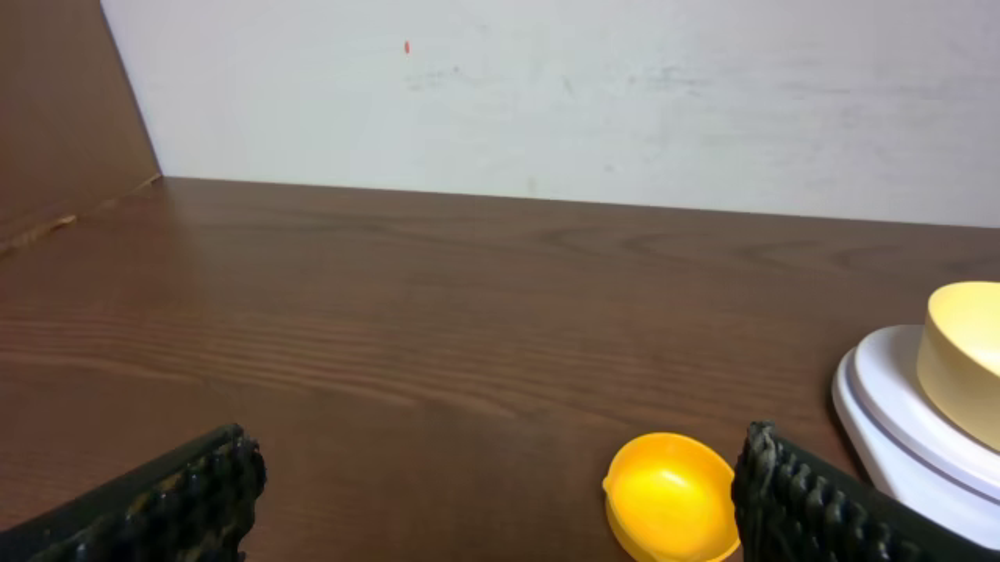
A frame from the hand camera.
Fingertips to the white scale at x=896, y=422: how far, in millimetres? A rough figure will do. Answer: Approximately 278 mm.
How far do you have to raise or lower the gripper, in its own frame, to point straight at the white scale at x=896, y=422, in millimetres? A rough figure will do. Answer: The TCP, moving up or down in the gripper's own frame to center on the white scale at x=896, y=422, needs to go 115 mm down.
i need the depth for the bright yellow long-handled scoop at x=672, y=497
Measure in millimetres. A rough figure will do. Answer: 269 mm, roughly.
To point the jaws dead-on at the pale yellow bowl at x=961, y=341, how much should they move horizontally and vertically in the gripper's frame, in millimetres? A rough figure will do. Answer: The sideways and vertical offset from the gripper's axis to the pale yellow bowl at x=961, y=341 is 227 mm to the right and 64 mm down.
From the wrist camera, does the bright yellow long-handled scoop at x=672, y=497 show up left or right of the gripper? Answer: Confirmed: right.
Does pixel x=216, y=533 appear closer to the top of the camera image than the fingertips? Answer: No.
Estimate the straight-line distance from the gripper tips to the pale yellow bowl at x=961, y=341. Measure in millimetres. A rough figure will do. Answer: roughly 274 mm
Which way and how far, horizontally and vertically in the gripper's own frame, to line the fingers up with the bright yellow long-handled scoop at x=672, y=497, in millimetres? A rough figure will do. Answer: Go 90 mm to the right and 149 mm down.
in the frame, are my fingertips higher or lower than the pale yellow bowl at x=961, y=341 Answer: In the frame, the fingertips appear lower than the pale yellow bowl at x=961, y=341.
